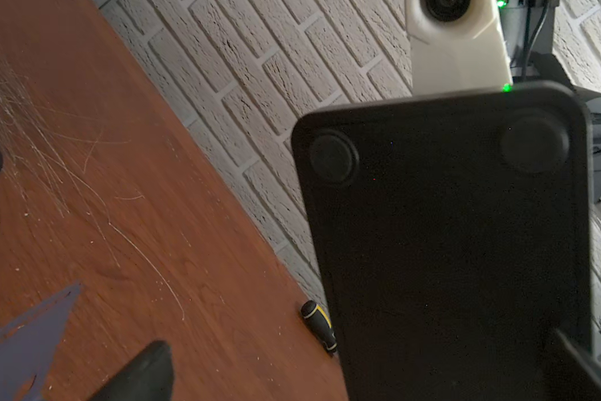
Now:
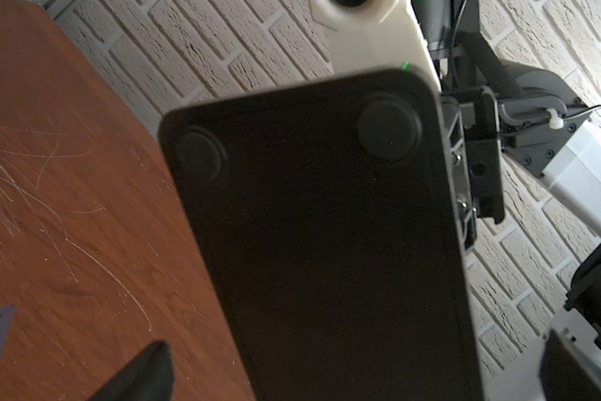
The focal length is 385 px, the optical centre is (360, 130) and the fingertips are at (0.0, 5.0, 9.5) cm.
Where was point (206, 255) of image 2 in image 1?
[320, 254]
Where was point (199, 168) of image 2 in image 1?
[329, 170]
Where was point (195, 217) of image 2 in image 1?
[317, 218]
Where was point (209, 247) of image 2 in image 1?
[325, 247]
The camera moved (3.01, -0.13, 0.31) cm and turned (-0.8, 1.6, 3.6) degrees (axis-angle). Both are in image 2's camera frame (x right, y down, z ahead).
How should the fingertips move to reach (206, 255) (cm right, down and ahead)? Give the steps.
In image 1: (320, 254)
Lens distortion: small
Without the rotation = (320, 254) rotated by (0.8, -1.6, -3.6) degrees = (317, 251)
Parallax in x = 317 - 206 = 111 px
Pixels from centre = 317 - 360 = -43 px
Depth = (focal length * move right - pixels from centre * move ahead) / parallax = (385 * 3.01 - (-43) * 0.31) / 111 = (1158.85 - (-13.33)) / 111 = 1172.18 / 111 = 10.6 cm
Right of the camera ≈ -4.2 cm
Down from the camera ≈ 3.2 cm
From the fingertips = (right, down, depth) - fingertips = (-4.2, 3.2, 10.6) - (0.0, 5.0, 9.5) = (-4.2, -1.8, 1.1) cm
Between the fingers? no
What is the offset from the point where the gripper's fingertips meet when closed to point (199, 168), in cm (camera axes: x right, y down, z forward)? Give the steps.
In image 1: (329, 170)
Lens distortion: small
Without the rotation = (329, 170) rotated by (0.8, -1.6, -3.6) degrees = (321, 167)
Parallax in x = 321 - 199 = 122 px
Pixels from centre = 321 - 360 = -39 px
Depth = (focal length * move right - pixels from centre * move ahead) / parallax = (385 * 3.01 - (-39) * 0.31) / 122 = (1158.85 - (-12.09)) / 122 = 1170.94 / 122 = 9.6 cm
Right of the camera = (x - centre x) * depth / focal length = (199 - 360) * 9.6 / 385 = -4.0 cm
Down from the camera = (y - centre y) * depth / focal length = (168 - 130) * 9.6 / 385 = 0.9 cm
From the fingertips = (right, down, depth) - fingertips = (-4.0, 0.9, 9.6) - (0.0, 5.0, 9.5) = (-4.0, -4.1, 0.1) cm
Between the fingers? no
